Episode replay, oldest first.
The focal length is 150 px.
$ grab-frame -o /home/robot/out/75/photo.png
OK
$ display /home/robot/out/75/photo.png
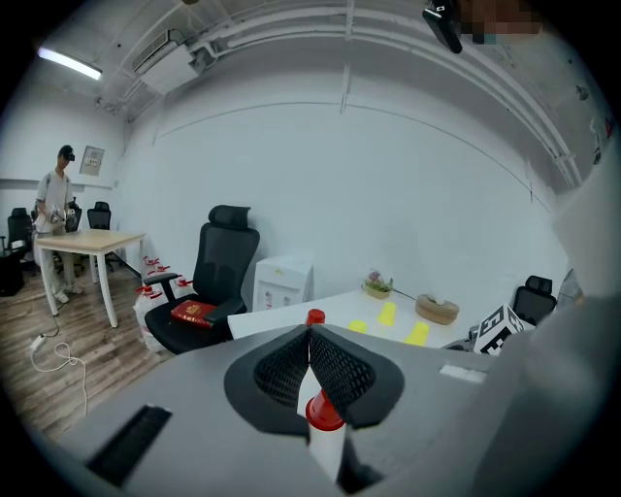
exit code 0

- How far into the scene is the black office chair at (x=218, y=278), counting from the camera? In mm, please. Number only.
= 927
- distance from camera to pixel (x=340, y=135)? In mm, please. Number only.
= 937
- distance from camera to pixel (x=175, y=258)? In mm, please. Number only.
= 1282
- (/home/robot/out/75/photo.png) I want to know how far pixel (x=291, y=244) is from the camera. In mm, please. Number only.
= 1077
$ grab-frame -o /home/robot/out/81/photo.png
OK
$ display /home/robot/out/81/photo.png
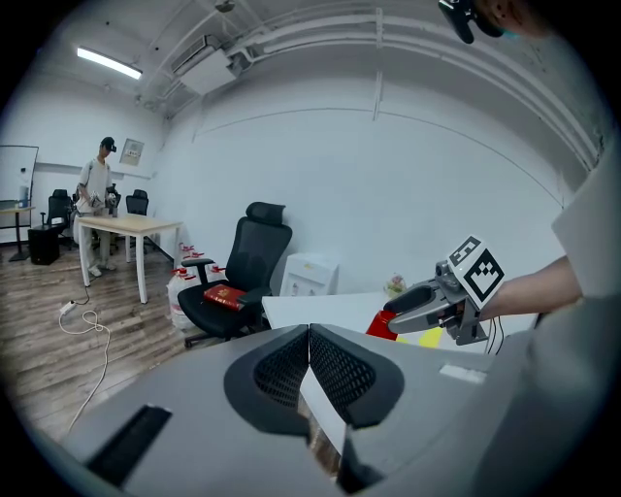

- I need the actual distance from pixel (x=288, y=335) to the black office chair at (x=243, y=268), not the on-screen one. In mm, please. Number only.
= 1144
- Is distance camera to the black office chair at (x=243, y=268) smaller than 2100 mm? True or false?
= true
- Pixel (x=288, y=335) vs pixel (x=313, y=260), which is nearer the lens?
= pixel (x=288, y=335)
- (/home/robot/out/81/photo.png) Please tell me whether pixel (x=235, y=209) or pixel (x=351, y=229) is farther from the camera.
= pixel (x=235, y=209)
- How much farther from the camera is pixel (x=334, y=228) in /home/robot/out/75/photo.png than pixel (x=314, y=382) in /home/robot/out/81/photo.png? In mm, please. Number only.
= 788
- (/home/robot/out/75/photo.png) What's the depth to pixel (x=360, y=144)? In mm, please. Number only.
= 924
